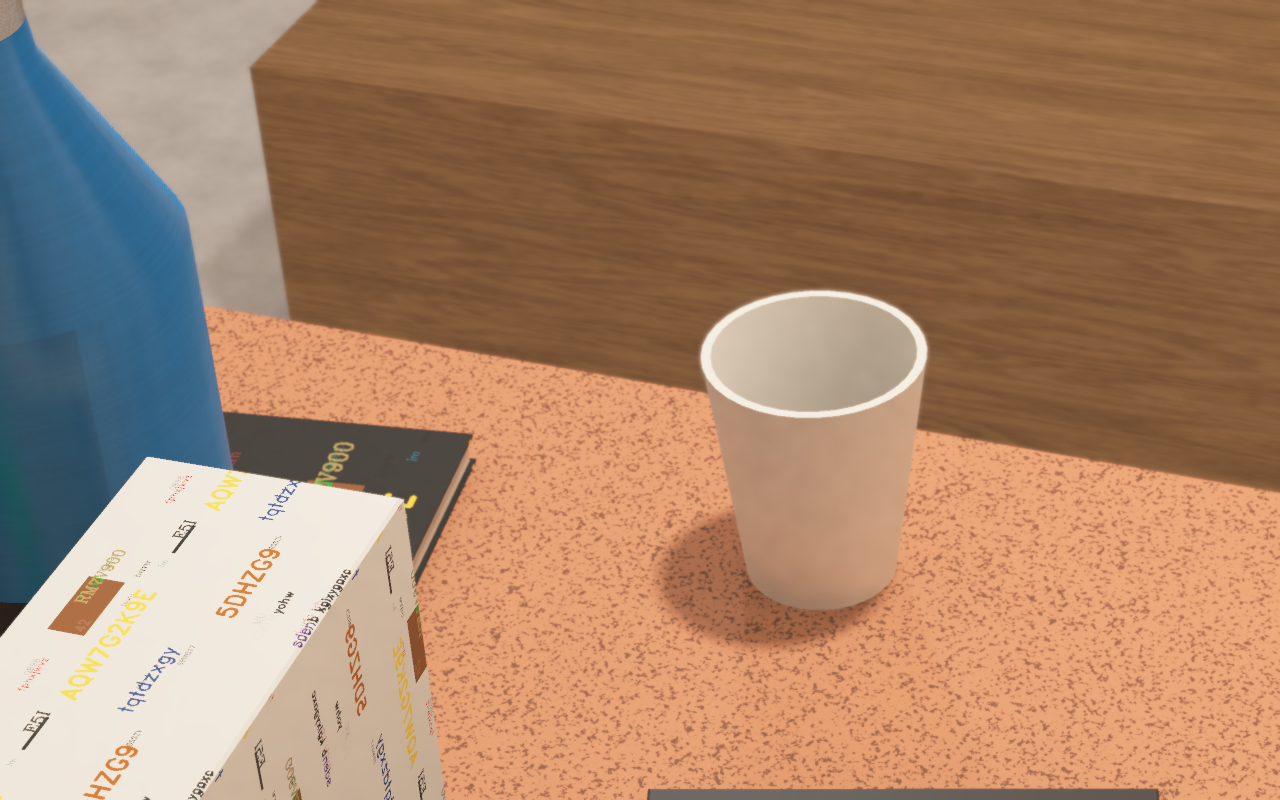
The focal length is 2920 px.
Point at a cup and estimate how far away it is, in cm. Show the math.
Position in the image: (817, 464)
Opposite edges: (778, 601), (823, 291)
Size in the image = sqrt((823 - 778)**2 + (601 - 291)**2) = 313 px
True size ~ 10.2 cm
Depth = focal length * true size / size in the image = 2920 * 10.2 / 313 = 95.2 cm
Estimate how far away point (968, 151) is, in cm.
201.7
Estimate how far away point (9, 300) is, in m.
0.689
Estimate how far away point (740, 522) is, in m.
0.953
